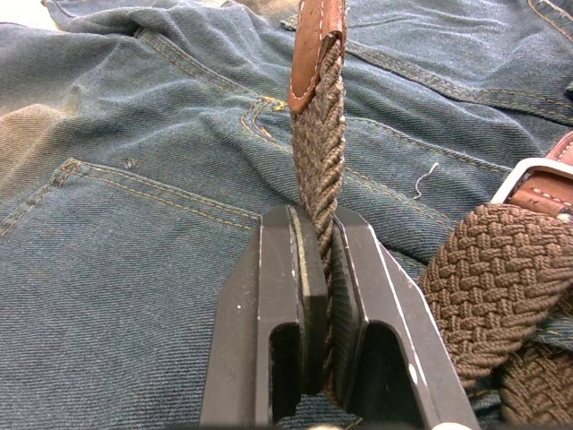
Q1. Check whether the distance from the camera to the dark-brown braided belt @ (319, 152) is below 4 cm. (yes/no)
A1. No

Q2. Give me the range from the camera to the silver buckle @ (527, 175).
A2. 12.9 cm

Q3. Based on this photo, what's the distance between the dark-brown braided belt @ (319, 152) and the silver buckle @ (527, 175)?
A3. 10.0 cm

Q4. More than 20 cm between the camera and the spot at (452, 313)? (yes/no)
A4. No

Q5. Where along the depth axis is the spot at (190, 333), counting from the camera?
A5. 11.7 cm

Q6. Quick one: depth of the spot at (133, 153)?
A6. 17.9 cm

